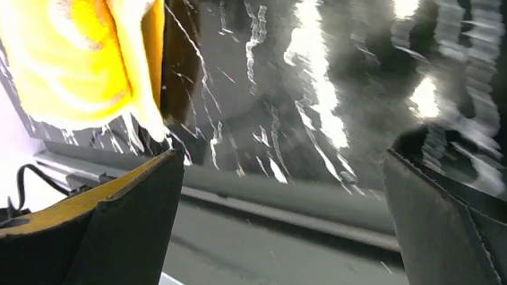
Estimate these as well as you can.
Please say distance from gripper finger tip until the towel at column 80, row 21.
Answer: About 15.1 centimetres from the towel at column 80, row 21.
